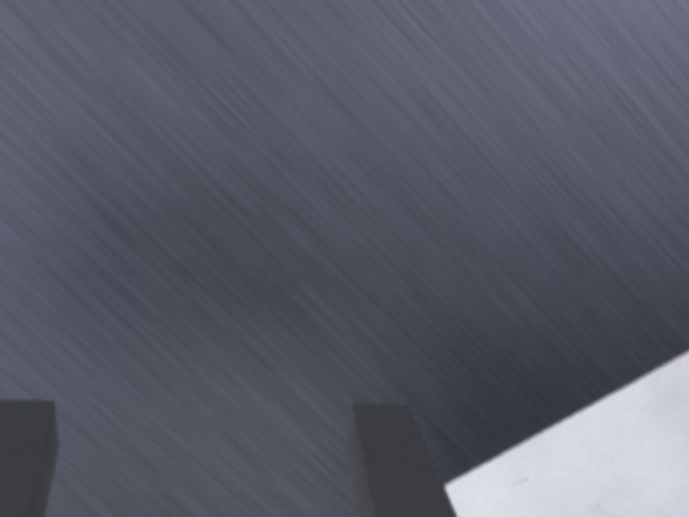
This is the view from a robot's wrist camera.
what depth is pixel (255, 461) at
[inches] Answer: 7.6in
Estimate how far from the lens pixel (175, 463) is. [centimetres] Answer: 19.0cm
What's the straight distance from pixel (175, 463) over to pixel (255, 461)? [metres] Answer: 0.018m
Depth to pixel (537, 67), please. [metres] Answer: 0.180m
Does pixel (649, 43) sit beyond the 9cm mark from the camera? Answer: Yes
